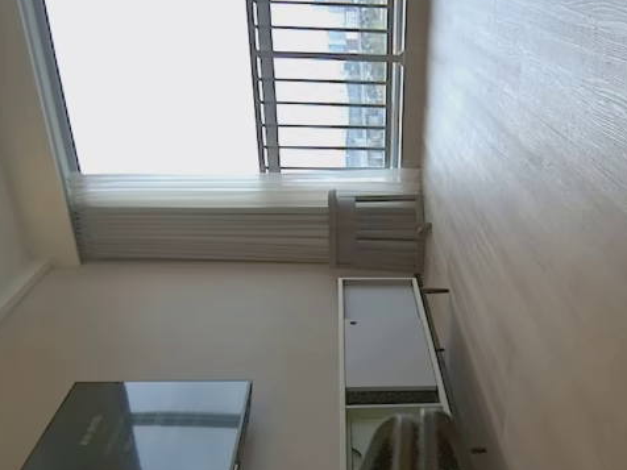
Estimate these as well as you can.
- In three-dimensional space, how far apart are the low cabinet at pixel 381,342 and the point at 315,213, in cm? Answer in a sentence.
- A string stretched from the low cabinet at pixel 381,342 to the point at 315,213 would measure 166.5 cm.
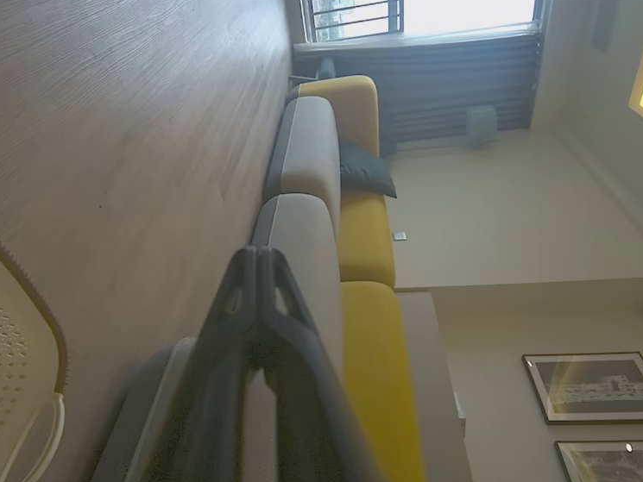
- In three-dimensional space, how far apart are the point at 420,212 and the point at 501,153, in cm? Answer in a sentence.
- A string stretched from the point at 420,212 to the point at 501,153 would measure 123.7 cm.
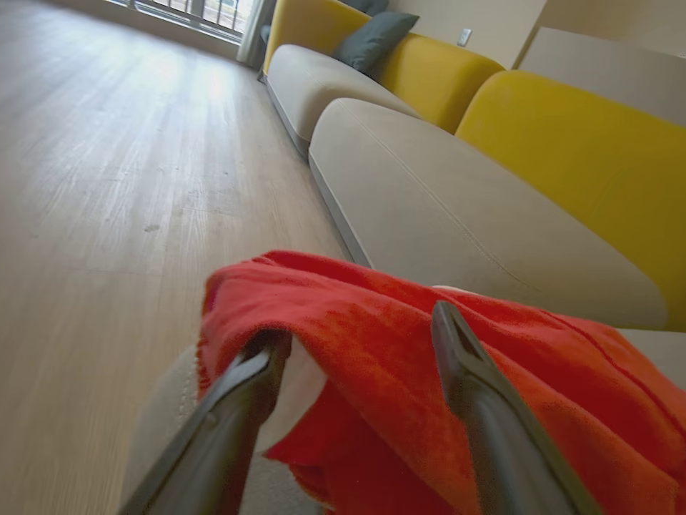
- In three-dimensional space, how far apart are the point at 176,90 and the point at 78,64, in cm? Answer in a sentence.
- A string stretched from the point at 176,90 to the point at 78,64 would measure 41.8 cm.
